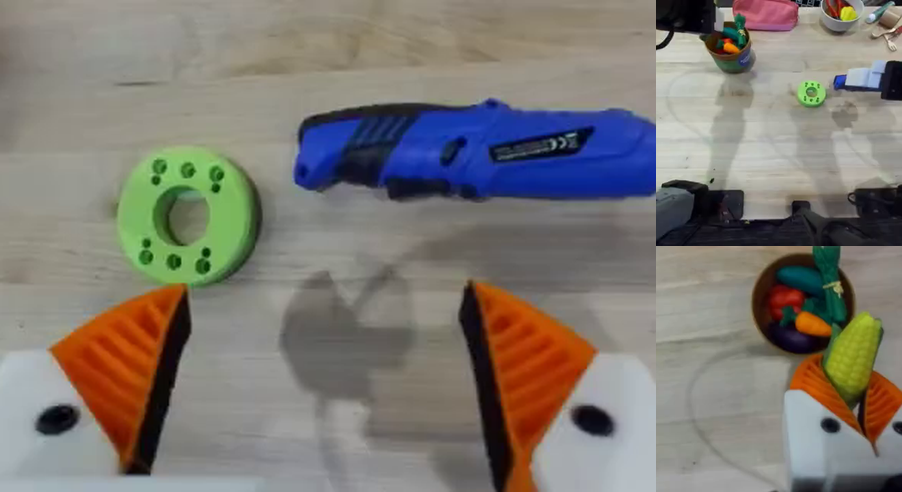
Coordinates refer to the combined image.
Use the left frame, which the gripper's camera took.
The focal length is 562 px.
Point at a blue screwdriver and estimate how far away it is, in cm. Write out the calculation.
Pixel: (487, 151)
Endpoints: (494, 100), (494, 195)
Size in the image = 195 - 100 = 95 px
Physical size: about 5.0 cm
Depth = focal length * physical size / size in the image = 562 * 5.0 / 95 = 29.6 cm
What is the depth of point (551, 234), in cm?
32.6
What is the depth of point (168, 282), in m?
0.352
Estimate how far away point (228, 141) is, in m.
0.366
